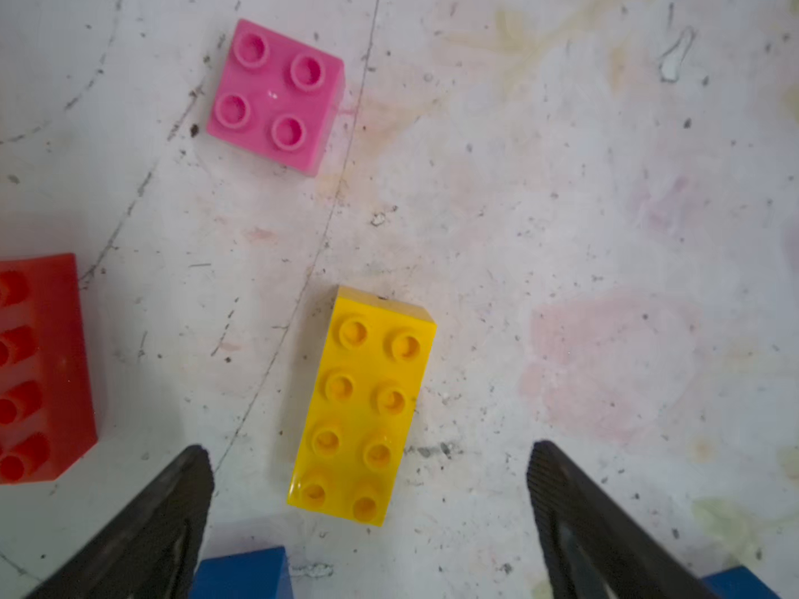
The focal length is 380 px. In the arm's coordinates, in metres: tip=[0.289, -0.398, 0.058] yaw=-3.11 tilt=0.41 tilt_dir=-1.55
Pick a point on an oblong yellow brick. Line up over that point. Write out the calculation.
Oblong yellow brick: at (363, 402)
Where the gripper would land: (370, 420)
Gap right in the image ≈ -0.002 m
Gap up in the image ≈ 0.006 m
Image right, in the arm's axes = (cos(yaw), sin(yaw)) = (cos(-3.11), sin(-3.11)) = (-1.000, -0.032)
Image up, in the arm's axes = (-sin(yaw), cos(yaw)) = (0.032, -1.000)
Move = gap right · image right + gap up · image up = -0.002 · (-1.000, -0.032) + 0.006 · (0.032, -1.000) = (0.002, -0.006) m
Target = tip + move = (0.289, -0.398) + (0.002, -0.006) = (0.291, -0.404) m
Distance to move = √(0.002² + (-0.006)²) = 0.006 m
Lined up before the move (within 0.02 m)? 0.006 < 0.02, so yes
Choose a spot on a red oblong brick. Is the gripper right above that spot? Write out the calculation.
Red oblong brick: at (6, 367)
Where the gripper would land: (370, 420)
Gap right in the image ≈ -0.104 m
Gap up in the image ≈ 0.019 m
Image right, in the arm's axes = (cos(yaw), sin(yaw)) = (cos(-3.11), sin(-3.11)) = (-1.000, -0.032)
Image up, in the arm's axes = (-sin(yaw), cos(yaw)) = (0.032, -1.000)
Move = gap right · image right + gap up · image up = -0.104 · (-1.000, -0.032) + 0.019 · (0.032, -1.000) = (0.105, -0.016) m
Target = tip + move = (0.289, -0.398) + (0.105, -0.016) = (0.394, -0.414) m
Distance to move = √(0.105² + (-0.016)²) = 0.106 m
Lined up (within 0.02 m)? 0.106 ≥ 0.02, so no
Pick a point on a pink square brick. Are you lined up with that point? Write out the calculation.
Pink square brick: at (276, 96)
Where the gripper would land: (370, 420)
Gap right in the image ≈ -0.026 m
Gap up in the image ≈ 0.091 m
Image right, in the arm's axes = (cos(yaw), sin(yaw)) = (cos(-3.11), sin(-3.11)) = (-1.000, -0.032)
Image up, in the arm's axes = (-sin(yaw), cos(yaw)) = (0.032, -1.000)
Move = gap right · image right + gap up · image up = -0.026 · (-1.000, -0.032) + 0.091 · (0.032, -1.000) = (0.029, -0.090) m
Target = tip + move = (0.289, -0.398) + (0.029, -0.090) = (0.318, -0.488) m
Distance to move = √(0.029² + (-0.090)²) = 0.095 m
Lined up (within 0.02 m)? 0.095 ≥ 0.02, so no
